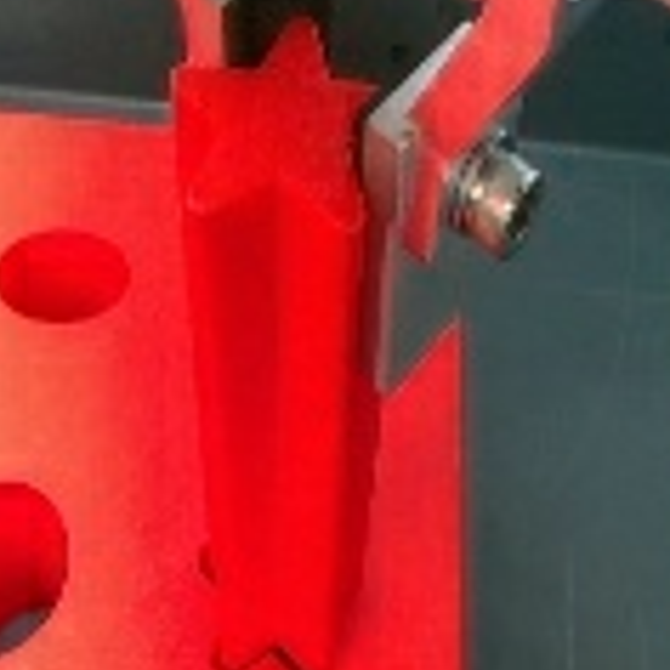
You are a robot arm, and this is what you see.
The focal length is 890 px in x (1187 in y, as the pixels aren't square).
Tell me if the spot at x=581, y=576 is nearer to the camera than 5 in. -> no
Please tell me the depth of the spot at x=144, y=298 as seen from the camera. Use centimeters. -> 23.8 cm.
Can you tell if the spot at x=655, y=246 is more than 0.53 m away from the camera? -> no
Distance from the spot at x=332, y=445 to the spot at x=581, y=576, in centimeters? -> That's roughly 14.5 cm.
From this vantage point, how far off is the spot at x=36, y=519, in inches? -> Around 8.3 in.
